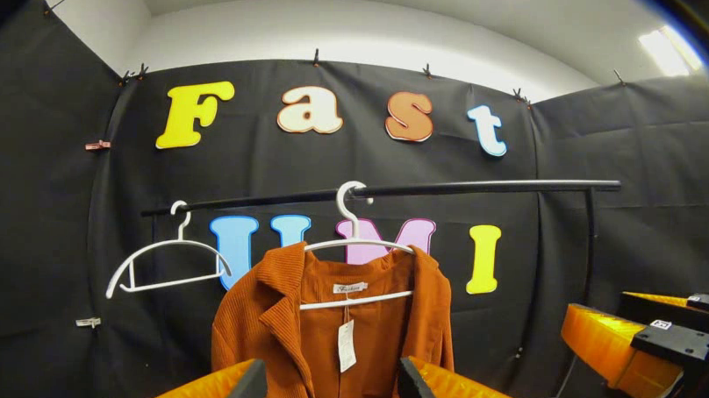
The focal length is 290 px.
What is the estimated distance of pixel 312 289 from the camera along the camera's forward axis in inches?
15.81

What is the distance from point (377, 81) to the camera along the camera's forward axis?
1.057m

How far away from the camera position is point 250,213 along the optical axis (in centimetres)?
84.9

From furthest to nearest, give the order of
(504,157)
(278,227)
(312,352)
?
(504,157), (278,227), (312,352)

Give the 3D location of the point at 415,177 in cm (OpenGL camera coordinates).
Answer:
(21.3, 8.8, -96.6)

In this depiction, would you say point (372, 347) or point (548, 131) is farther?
point (548, 131)

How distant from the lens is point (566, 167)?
0.947 meters

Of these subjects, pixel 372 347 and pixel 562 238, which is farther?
pixel 562 238

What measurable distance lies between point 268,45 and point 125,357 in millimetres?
1660

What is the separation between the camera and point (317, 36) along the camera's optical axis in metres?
1.202

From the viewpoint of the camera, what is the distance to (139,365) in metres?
0.627

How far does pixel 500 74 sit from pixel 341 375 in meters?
1.707

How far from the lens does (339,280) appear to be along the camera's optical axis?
421 millimetres

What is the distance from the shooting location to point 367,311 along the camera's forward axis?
1.392ft

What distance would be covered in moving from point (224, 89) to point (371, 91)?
1.865 ft

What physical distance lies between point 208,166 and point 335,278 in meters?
0.695

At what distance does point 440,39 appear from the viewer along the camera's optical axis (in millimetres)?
1347

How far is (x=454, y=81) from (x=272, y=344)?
4.150 ft

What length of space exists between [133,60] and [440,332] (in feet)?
5.815

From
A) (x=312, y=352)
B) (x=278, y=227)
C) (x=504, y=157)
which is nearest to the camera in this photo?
(x=312, y=352)

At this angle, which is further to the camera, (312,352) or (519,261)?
(519,261)

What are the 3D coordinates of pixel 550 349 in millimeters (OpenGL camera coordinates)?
(863, -675, -807)

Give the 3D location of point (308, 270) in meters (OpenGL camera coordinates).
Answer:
(-0.068, -0.120, -0.401)
